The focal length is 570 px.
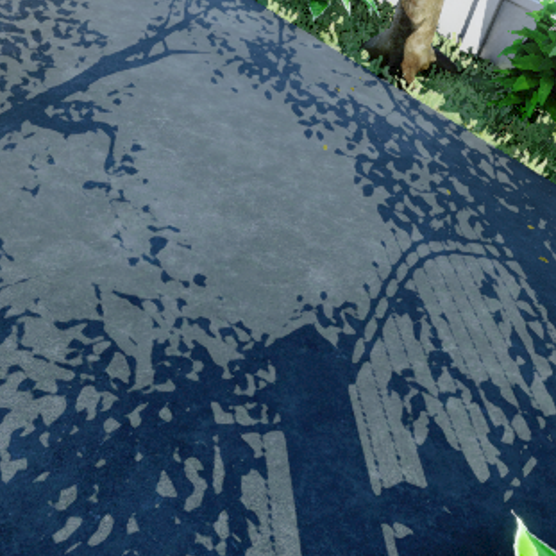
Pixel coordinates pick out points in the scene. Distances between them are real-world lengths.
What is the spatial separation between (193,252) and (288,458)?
197cm

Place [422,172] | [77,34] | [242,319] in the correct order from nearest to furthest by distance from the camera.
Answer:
[242,319], [422,172], [77,34]

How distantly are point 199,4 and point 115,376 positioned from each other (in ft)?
23.7

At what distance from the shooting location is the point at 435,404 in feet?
13.2

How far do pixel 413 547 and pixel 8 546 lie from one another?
2139 mm

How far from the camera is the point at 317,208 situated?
5.61m

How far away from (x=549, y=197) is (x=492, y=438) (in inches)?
159

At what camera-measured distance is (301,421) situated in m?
3.72

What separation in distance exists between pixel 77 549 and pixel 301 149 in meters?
4.65

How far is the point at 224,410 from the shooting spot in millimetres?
3681

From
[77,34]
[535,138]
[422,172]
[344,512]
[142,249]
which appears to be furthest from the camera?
[535,138]

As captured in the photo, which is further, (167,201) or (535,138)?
(535,138)

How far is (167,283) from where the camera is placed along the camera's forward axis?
4.44 metres

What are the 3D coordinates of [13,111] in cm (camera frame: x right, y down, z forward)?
(-250, -158, 580)

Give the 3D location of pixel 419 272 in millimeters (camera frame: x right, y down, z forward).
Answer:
(1310, -43, 5153)

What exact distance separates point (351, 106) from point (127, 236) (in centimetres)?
401

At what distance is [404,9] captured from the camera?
8276 mm

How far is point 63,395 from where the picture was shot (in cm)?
356

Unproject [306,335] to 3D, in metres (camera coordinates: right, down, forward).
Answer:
(0.23, 0.44, 4.31)

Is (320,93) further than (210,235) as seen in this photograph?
Yes

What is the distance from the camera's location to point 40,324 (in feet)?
12.9

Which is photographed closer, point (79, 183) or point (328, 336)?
point (328, 336)

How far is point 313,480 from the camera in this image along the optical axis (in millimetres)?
3417
